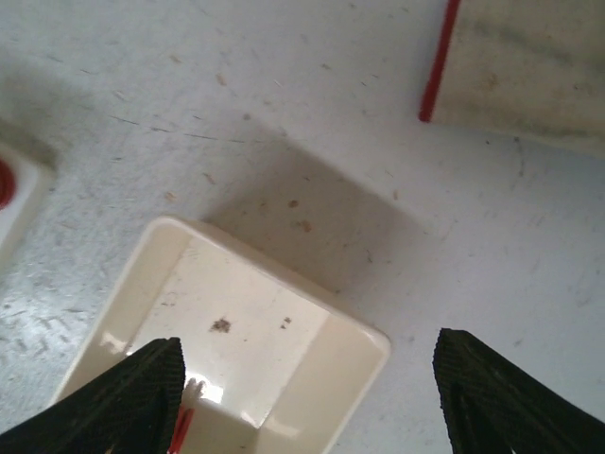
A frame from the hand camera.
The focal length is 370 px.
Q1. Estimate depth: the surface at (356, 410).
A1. about 0.227m

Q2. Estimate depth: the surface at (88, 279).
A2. about 0.200m

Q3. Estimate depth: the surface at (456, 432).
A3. about 0.082m

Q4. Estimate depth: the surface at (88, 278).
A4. about 0.199m

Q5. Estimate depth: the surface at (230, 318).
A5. about 0.210m

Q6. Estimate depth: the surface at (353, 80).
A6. about 0.206m

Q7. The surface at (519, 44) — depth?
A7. about 0.201m

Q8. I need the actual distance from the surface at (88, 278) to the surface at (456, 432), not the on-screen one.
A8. about 0.192m

